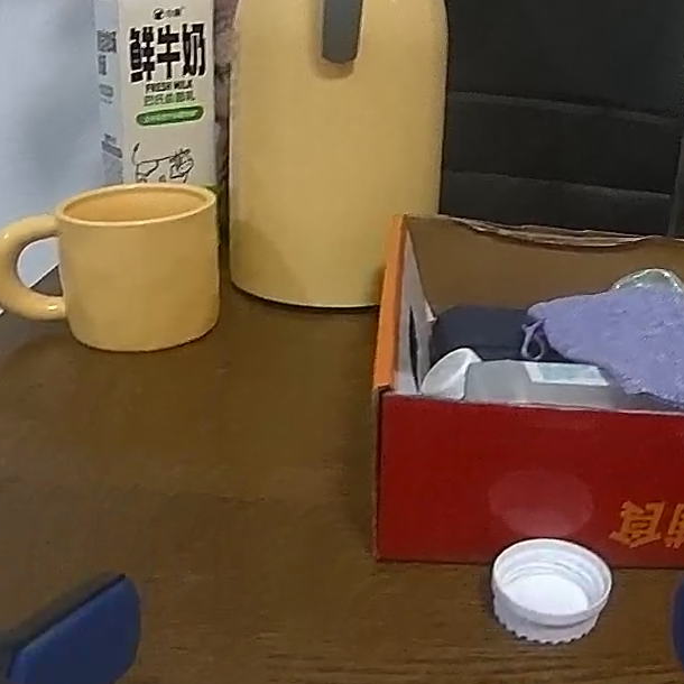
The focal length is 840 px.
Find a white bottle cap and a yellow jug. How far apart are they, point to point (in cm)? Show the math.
White bottle cap: at (548, 590), depth ≈ 27.2 cm
Yellow jug: at (336, 71), depth ≈ 46.1 cm
Gap in the image plane ≈ 26.2 cm
Depth gap = 46.1 − 27.2 = 18.9 cm
Straight-line distance = √(gap in the image plane² + depth gap²) = √(26.2² + 18.9²) = 32.3 cm
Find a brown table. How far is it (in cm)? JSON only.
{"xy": [187, 474], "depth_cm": 35.3}
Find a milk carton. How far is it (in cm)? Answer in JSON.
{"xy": [154, 67], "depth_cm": 54.6}
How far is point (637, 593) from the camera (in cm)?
29.5
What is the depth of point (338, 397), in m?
0.423
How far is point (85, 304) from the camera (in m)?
0.448
